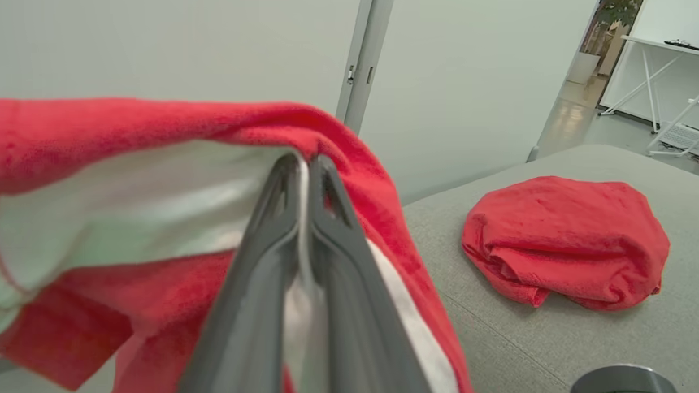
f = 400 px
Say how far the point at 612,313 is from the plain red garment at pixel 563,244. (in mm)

92 millimeters

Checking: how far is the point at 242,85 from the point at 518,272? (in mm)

439 millimeters

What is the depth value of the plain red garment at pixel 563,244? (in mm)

471 millimeters

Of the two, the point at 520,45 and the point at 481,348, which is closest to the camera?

the point at 481,348

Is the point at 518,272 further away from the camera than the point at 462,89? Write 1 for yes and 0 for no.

0

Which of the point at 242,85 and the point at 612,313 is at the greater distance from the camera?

the point at 242,85

